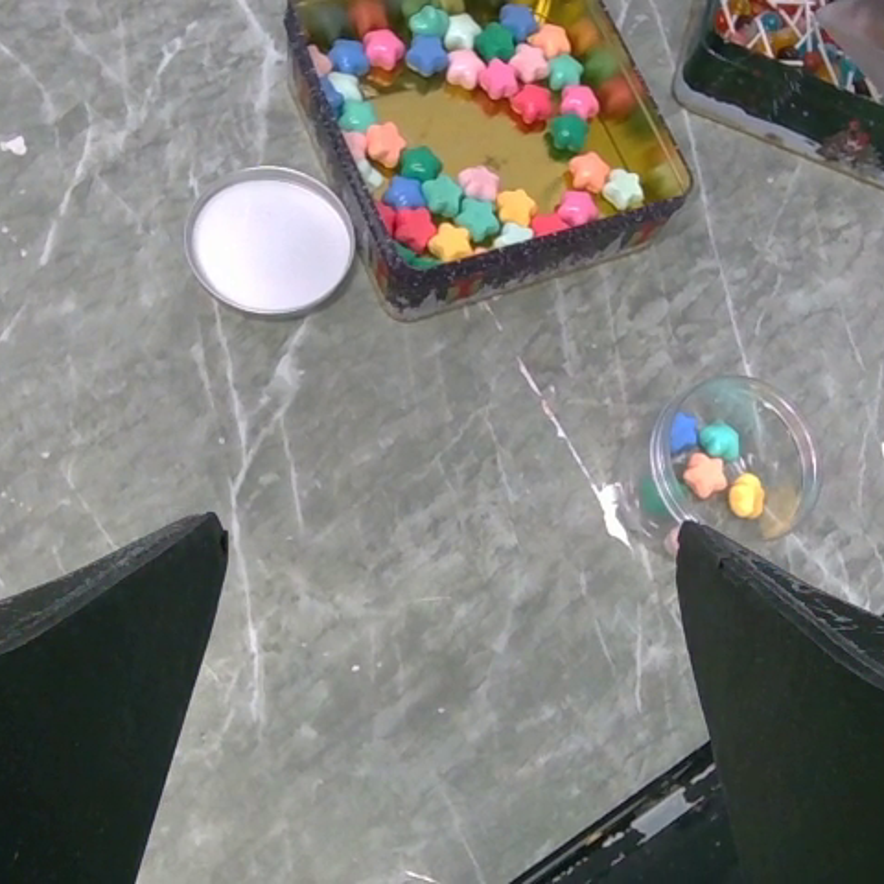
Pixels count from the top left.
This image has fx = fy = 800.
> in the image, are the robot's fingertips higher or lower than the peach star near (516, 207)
Lower
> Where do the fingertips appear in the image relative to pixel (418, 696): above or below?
Above
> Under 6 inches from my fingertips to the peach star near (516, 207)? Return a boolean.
False
